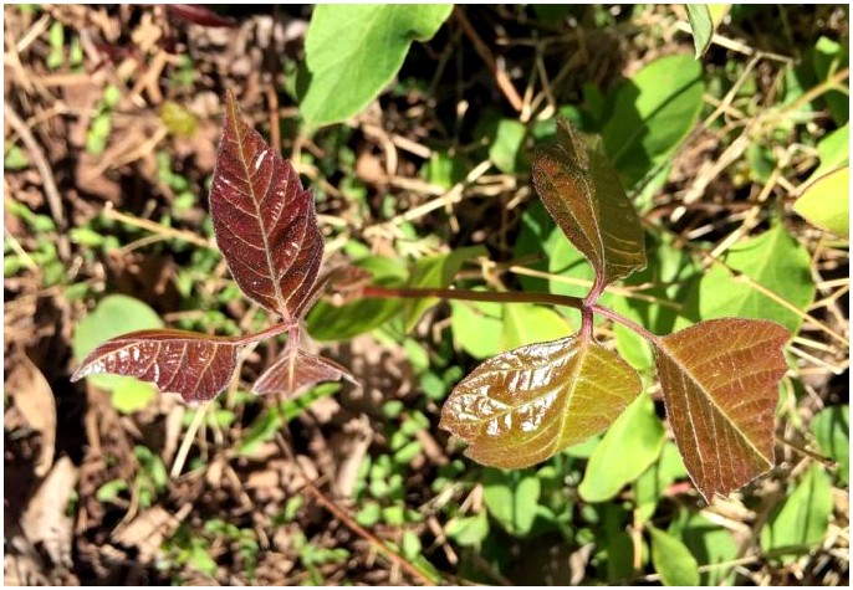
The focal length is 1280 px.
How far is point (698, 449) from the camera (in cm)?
28.2
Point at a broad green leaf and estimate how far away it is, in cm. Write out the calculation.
Location: (539, 401)
Opposite edges: (439, 426), (633, 372)
Size in the image = sqrt((633 - 439)^2 + (426 - 372)^2) = 201 px
Physical size ≈ 4.5 cm
Depth = focal length * physical size / size in the image = 1280 * 4.5 / 201 = 28.7 cm
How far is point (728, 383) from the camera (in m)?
0.284
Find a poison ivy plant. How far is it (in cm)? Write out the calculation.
Location: (510, 380)
Opposite edges: (102, 345), (774, 400)
Size in the image = sqrt((774 - 102)^2 + (400 - 345)^2) = 674 px
Physical size ≈ 15.0 cm
Depth = focal length * physical size / size in the image = 1280 * 15.0 / 674 = 28.5 cm
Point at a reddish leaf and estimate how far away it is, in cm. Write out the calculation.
Location: (262, 220)
Opposite edges: (228, 93), (295, 319)
Size in the image = sqrt((295 - 228)^2 + (319 - 93)^2) = 236 px
Physical size ≈ 5.2 cm
Depth = focal length * physical size / size in the image = 1280 * 5.2 / 236 = 28.2 cm
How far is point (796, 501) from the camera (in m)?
0.427
